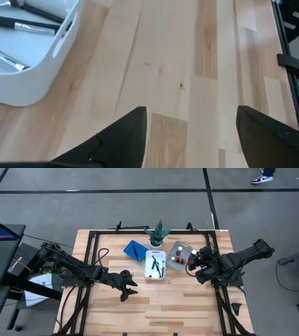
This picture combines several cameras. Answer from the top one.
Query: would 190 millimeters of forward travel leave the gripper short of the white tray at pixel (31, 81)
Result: no
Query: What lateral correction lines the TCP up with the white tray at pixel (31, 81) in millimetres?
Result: left: 130 millimeters
